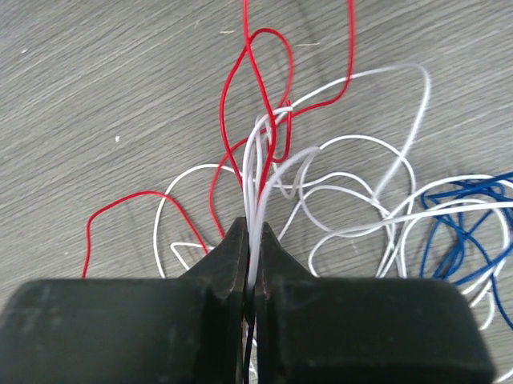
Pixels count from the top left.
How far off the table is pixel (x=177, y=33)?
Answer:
0.0 inches
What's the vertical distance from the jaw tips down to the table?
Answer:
1.5 inches
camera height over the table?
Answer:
7.1 inches
